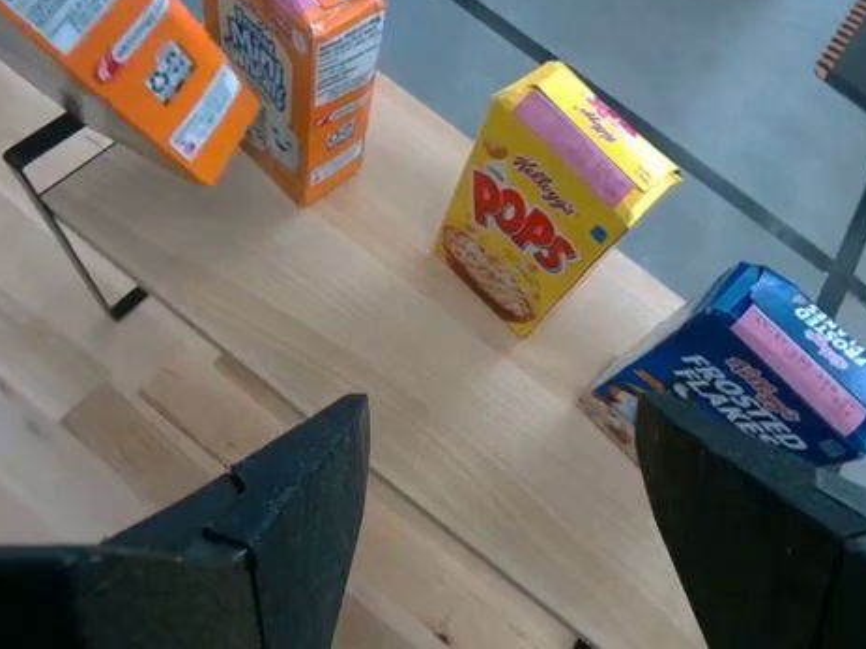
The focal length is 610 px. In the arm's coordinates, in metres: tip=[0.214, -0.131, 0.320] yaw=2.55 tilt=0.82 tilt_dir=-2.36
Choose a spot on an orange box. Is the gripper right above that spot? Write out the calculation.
Orange box: pixel (98, 34)
Going straight down, the gripper lands at: (365, 550)
Gap right in the picture ≈ -0.105 m
Gap up in the picture ≈ 0.113 m
Picture right, in the arm's axes = (cos(yaw), sin(yaw)) = (cos(2.55), sin(2.55)) = (-0.830, 0.558)
Picture up, in the arm's axes = (-sin(yaw), cos(yaw)) = (-0.558, -0.830)
Move = gap right × picture right + gap up × picture up = -0.105 × (-0.830, 0.558) + 0.113 × (-0.558, -0.830) = (0.024, -0.152) m
New position = tip + move = (0.214, -0.131) + (0.024, -0.152) = (0.238, -0.283) m
Distance to move = √(0.024² + (-0.152)²) = 0.154 m
Lined up (within 0.02 m)? 0.154 ≥ 0.02, so no
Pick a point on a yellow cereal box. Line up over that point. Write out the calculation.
Yellow cereal box: pixel (563, 174)
Going straight down, the gripper lands at: (365, 550)
Gap right in the picture ≈ 0.049 m
Gap up in the picture ≈ 0.120 m
Picture right, in the arm's axes = (cos(yaw), sin(yaw)) = (cos(2.55), sin(2.55)) = (-0.830, 0.558)
Picture up, in the arm's axes = (-sin(yaw), cos(yaw)) = (-0.558, -0.830)
Move = gap right × picture right + gap up × picture up = 0.049 × (-0.830, 0.558) + 0.120 × (-0.558, -0.830) = (-0.108, -0.072) m
New position = tip + move = (0.214, -0.131) + (-0.108, -0.072) = (0.106, -0.203) m
Distance to move = √((-0.108)² + (-0.072)²) = 0.130 m
Lined up already (within 0.02 m)? 0.130 ≥ 0.02, so no
